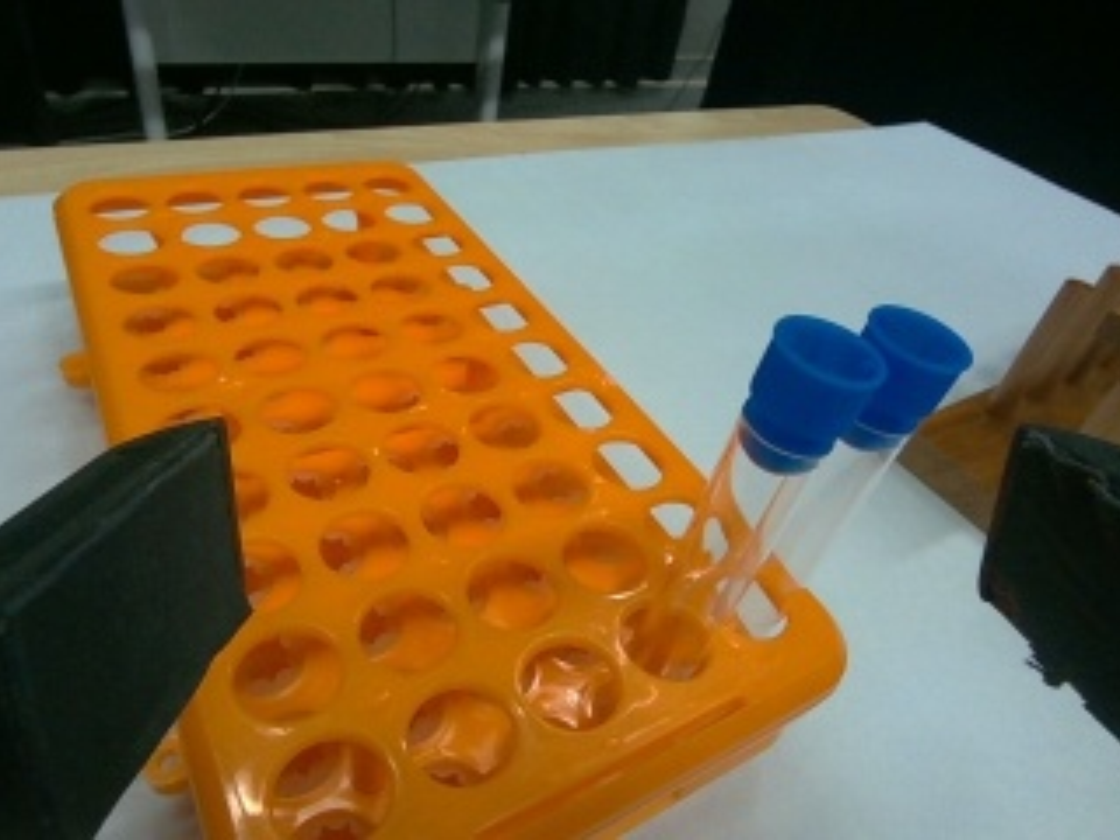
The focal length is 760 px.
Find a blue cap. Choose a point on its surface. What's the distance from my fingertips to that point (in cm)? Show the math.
Where the fingertips would meet: pixel (604, 471), depth: about 11.4 cm
Blue cap: pixel (820, 372), depth: about 10.0 cm
Ahead = object depth - fingertip depth = 10.0 - 11.4 = -1.4 cm
Right of the fingertips: about 2.8 cm
Down from the fingertips: about -1.4 cm
Total distance = sqrt(ahead^2 + right^2 + down^2) = sqrt((-1.4)^2 + 2.8^2 + (-1.4)^2) = 3.4 cm
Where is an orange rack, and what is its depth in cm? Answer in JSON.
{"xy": [428, 705], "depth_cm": 13.5}
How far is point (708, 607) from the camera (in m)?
0.148
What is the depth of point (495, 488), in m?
0.175
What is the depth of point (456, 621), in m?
0.147
